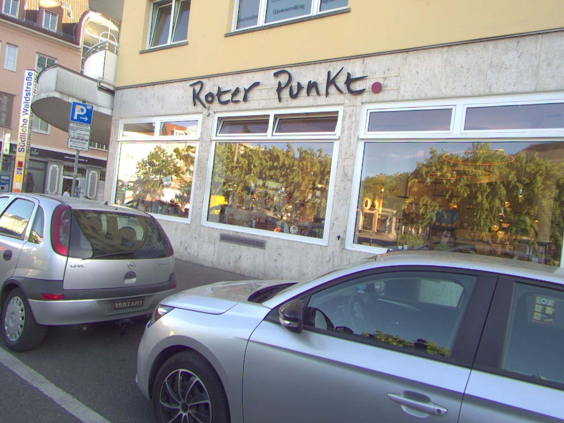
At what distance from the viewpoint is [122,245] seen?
3.92 m

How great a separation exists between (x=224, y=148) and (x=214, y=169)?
693 mm

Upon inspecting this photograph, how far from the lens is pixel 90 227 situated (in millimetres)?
3487

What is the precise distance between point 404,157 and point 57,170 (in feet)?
77.1

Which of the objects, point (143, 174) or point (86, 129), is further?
point (143, 174)

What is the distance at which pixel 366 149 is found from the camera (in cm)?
656

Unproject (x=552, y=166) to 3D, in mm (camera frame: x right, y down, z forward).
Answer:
(6239, -982, 8012)

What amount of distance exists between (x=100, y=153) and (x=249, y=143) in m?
22.3

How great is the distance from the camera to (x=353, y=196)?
6.44m

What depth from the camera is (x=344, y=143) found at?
6530 millimetres

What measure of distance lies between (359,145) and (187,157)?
11.2 m

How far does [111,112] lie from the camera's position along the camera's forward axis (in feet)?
34.0

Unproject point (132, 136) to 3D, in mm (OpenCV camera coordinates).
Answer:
(-4485, -2173, 10529)

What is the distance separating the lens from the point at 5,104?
2243cm

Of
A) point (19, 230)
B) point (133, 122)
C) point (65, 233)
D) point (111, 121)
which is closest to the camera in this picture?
point (65, 233)

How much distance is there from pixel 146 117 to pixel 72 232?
23.0ft

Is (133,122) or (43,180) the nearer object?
(133,122)

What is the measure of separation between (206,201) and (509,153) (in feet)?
20.2

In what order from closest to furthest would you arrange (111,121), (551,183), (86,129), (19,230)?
1. (19,230)
2. (86,129)
3. (551,183)
4. (111,121)

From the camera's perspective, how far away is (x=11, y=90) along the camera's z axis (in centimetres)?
2259

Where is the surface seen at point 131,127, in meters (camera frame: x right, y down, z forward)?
(-4.51, -2.42, 10.50)

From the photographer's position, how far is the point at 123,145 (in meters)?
10.3

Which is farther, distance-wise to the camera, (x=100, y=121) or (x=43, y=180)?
(x=43, y=180)
